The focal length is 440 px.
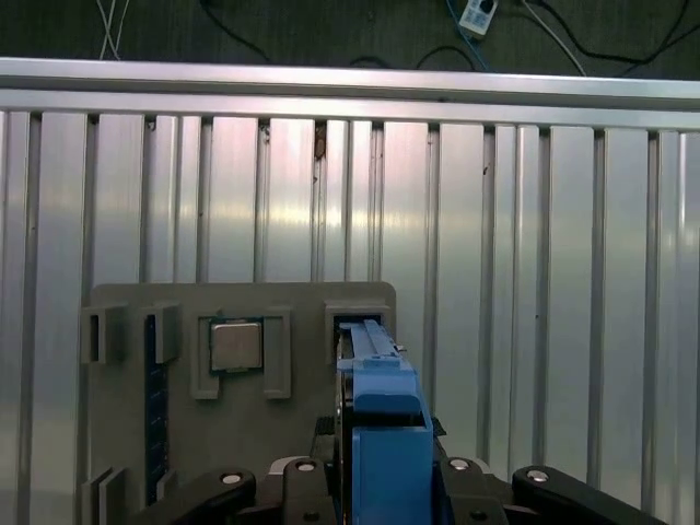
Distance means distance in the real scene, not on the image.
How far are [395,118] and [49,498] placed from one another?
358 millimetres

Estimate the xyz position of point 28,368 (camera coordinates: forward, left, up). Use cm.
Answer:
(30.1, 22.3, -7.1)

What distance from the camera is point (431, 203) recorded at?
310mm

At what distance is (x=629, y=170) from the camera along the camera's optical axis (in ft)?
1.02

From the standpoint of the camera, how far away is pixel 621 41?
118.3 centimetres

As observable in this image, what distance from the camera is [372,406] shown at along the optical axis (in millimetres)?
115

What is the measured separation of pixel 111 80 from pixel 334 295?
0.22m

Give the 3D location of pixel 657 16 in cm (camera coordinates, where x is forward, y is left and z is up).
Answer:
(118.8, -85.8, 69.3)

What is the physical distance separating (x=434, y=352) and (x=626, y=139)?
0.21m

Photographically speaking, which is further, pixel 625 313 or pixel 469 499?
pixel 625 313

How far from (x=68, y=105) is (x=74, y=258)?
0.11m

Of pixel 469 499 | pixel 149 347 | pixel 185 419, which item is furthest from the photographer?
pixel 185 419

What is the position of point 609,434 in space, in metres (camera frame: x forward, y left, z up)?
(0.306, -0.187, -0.119)

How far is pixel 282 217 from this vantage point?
305 mm

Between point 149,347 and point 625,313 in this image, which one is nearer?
point 149,347

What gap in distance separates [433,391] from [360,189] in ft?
0.50

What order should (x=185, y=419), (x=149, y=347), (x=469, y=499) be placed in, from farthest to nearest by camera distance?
(x=185, y=419), (x=149, y=347), (x=469, y=499)

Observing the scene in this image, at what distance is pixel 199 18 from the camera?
1150 millimetres

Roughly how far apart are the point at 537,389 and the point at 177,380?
0.25 meters

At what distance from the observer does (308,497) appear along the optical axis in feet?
0.32

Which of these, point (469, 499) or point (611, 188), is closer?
point (469, 499)

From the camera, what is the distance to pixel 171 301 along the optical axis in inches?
11.49

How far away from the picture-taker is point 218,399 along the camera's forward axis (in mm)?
293
